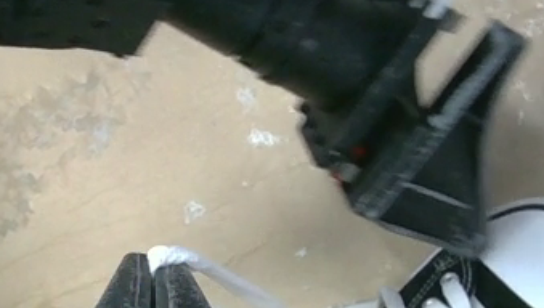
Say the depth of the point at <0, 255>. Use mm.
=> 530 mm
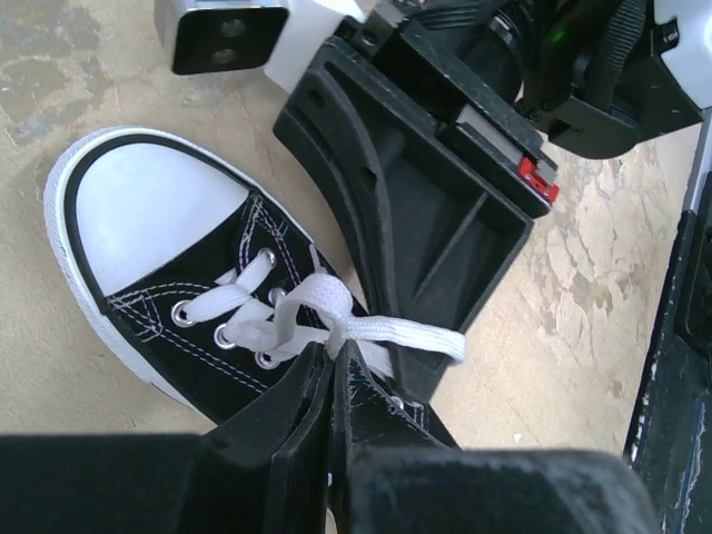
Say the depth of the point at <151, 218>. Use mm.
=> 171 mm
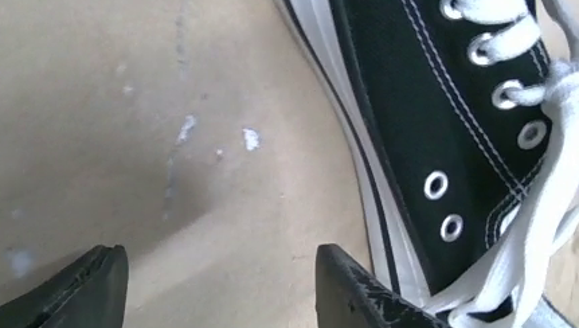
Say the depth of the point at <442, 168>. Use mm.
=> 172 mm
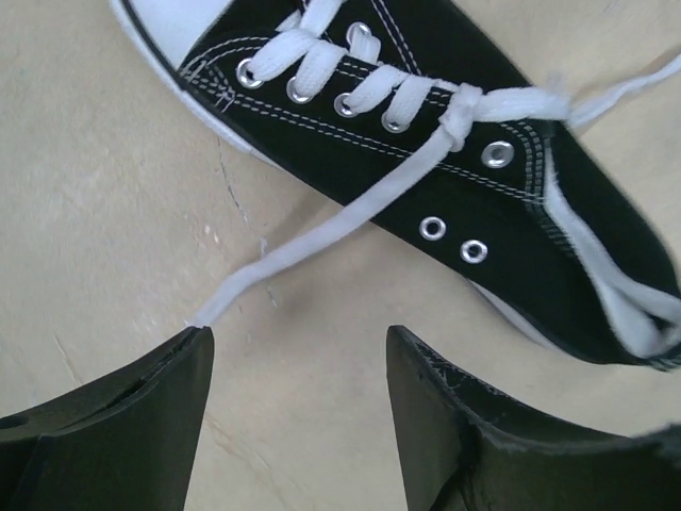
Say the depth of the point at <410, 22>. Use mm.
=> 159 mm
